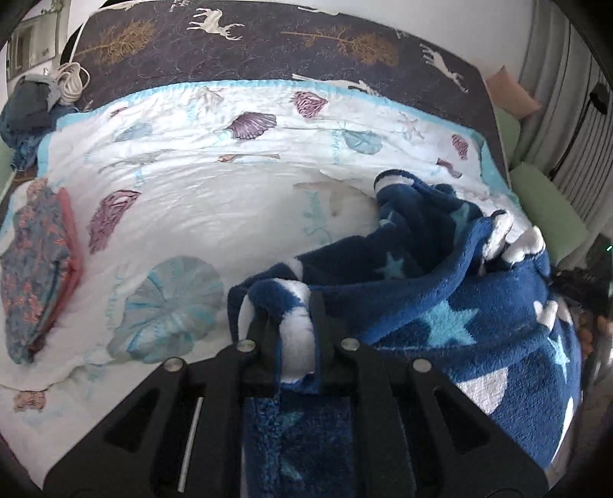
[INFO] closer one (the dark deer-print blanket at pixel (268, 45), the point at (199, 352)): the point at (199, 352)
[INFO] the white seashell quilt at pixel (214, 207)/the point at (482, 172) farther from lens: the point at (482, 172)
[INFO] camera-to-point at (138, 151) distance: 44.9 centimeters
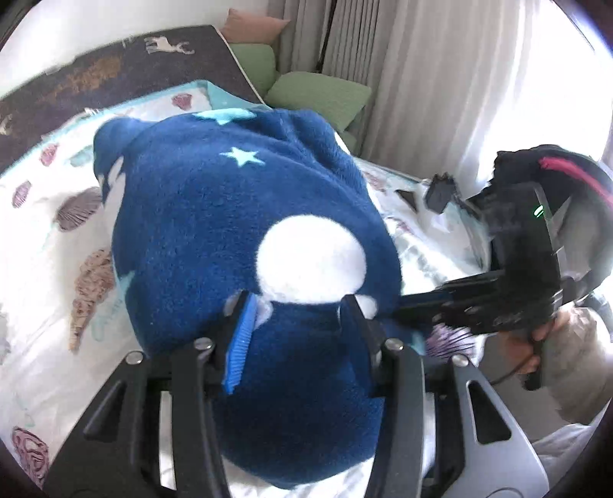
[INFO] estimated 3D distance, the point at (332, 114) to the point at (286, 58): 61.4 centimeters
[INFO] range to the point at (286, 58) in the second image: 106.1 centimeters
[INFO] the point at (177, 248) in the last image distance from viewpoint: 11.8 centimeters
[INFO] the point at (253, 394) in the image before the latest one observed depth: 6.5 centimeters
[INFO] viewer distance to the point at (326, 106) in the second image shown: 89.1 centimeters
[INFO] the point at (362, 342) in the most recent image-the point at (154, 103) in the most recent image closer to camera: the point at (362, 342) in the most recent image
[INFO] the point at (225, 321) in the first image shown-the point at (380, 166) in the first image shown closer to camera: the point at (225, 321) in the first image shown
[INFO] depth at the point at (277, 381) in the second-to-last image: 6.7 centimeters
